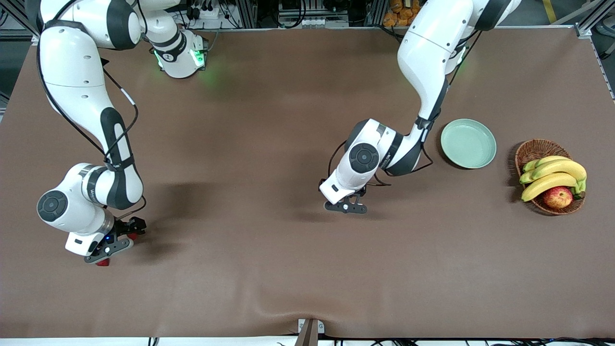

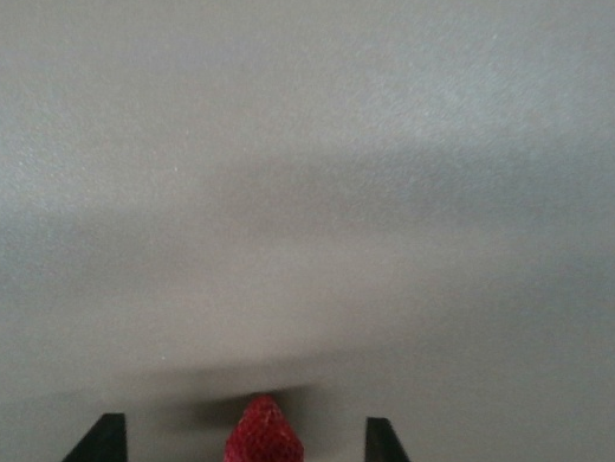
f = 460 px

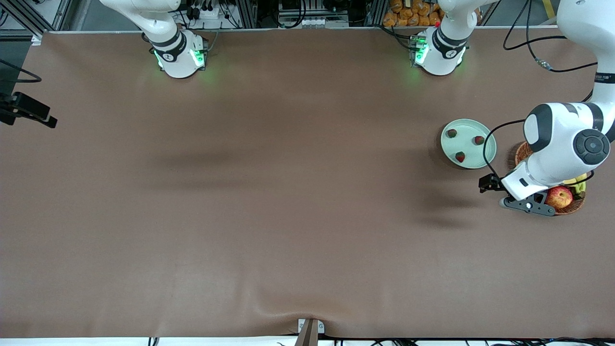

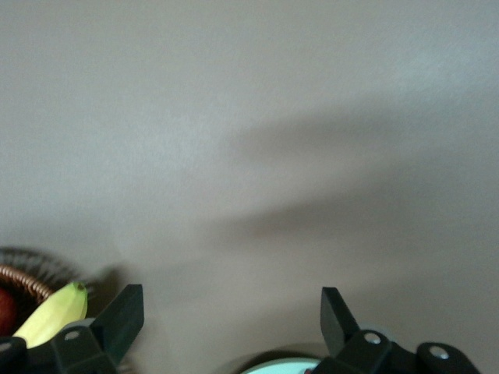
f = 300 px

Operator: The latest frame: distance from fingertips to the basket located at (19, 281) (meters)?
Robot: About 0.21 metres from the basket located at (19, 281).
